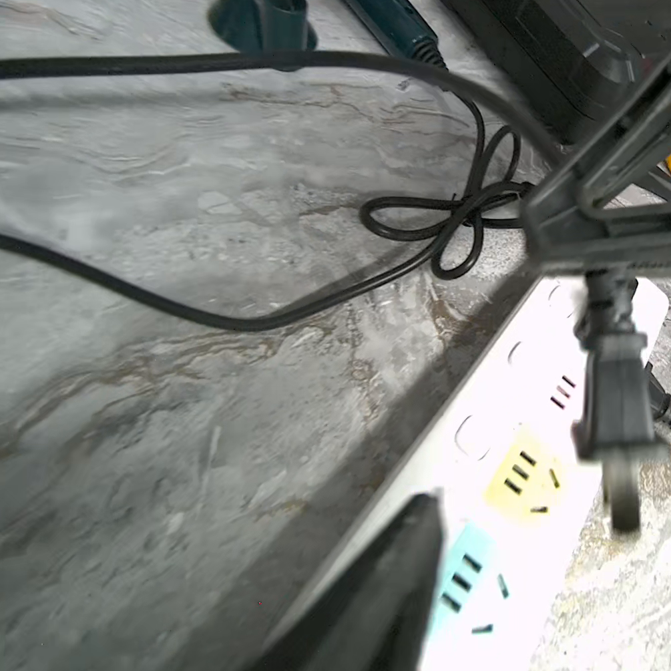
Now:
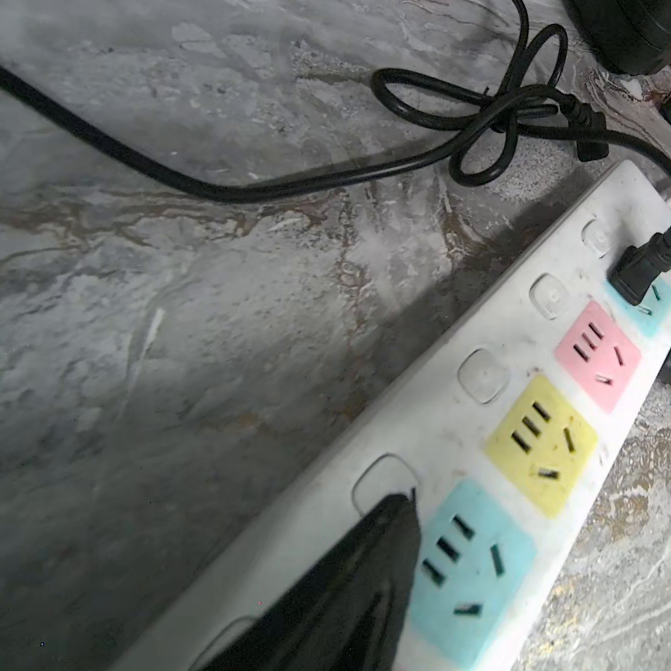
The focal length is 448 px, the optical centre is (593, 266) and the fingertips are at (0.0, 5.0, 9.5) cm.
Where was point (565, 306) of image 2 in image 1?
[540, 365]
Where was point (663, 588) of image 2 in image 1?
[660, 593]
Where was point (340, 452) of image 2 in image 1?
[367, 517]
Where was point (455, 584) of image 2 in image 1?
[469, 609]
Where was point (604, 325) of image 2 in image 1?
[576, 375]
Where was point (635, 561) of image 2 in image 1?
[632, 573]
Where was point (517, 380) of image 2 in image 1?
[505, 435]
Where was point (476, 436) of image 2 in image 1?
[475, 488]
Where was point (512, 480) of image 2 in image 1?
[509, 519]
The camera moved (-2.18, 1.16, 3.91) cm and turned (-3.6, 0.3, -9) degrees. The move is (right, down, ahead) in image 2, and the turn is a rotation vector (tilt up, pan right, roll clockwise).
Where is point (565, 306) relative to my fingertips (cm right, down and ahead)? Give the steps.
In image 1: (540, 365)
Lens distortion: small
With the camera's turn undone = (540, 365) rotated by (3.6, -0.3, 9) degrees = (526, 326)
Shift in x = 526 - 565 = -39 px
Pixels from centre = 526 - 593 = -67 px
Depth = (focal length * move right - pixels from centre * move ahead) / shift = (448 * (-2.18) - (-67) * 3.91) / (-39) = (-976.64 - (-261.97)) / (-39) = -714.67 / (-39) = 18.3 cm
Right of the camera = (x - centre x) * depth / focal length = (565 - 593) * 18.3 / 448 = -1.1 cm
Down from the camera = (y - centre y) * depth / focal length = (306 - 266) * 18.3 / 448 = 1.6 cm
Offset = (right, down, depth) - fingertips = (-1.1, 1.6, 18.3) - (0.0, 5.0, 9.5) = (-1.1, -3.4, 8.8) cm
Between the fingers? no
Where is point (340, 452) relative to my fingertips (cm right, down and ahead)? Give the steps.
In image 1: (367, 517)
Lens distortion: small
With the camera's turn undone = (367, 517) rotated by (3.6, -0.3, 9) degrees = (337, 445)
Shift in y = 445 - 452 = -7 px, too small to triangulate
Depth: about 12.1 cm
Right of the camera: about -6.8 cm
Down from the camera: about 4.7 cm
Offset = (right, down, depth) - fingertips = (-6.8, 4.7, 12.1) - (0.0, 5.0, 9.5) = (-6.8, -0.3, 2.6) cm
Between the fingers? no
